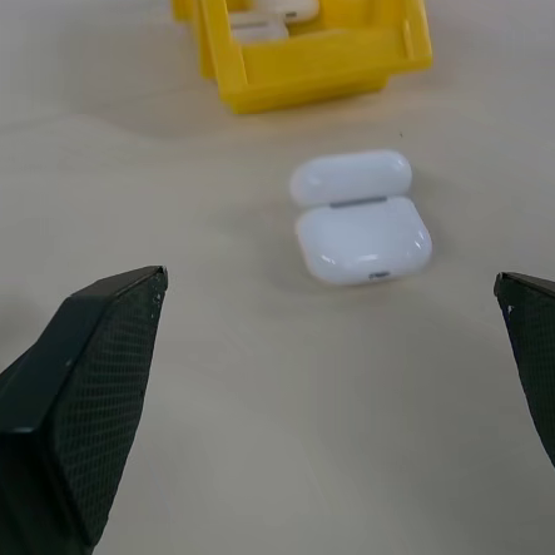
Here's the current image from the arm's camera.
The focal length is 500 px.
<question>Can you estimate how wide the lid @ (377, 173) actually is in cm? No need to be exact.</question>
<answer>2cm</answer>
<question>how big is the lid @ (377, 173) lengthwise
A: 16cm
B: 3cm
C: 5cm
D: 9cm</question>
<answer>C</answer>
<question>Estimate the distance between the camera and the lid @ (377, 173).
A: 20cm
B: 13cm</question>
<answer>A</answer>
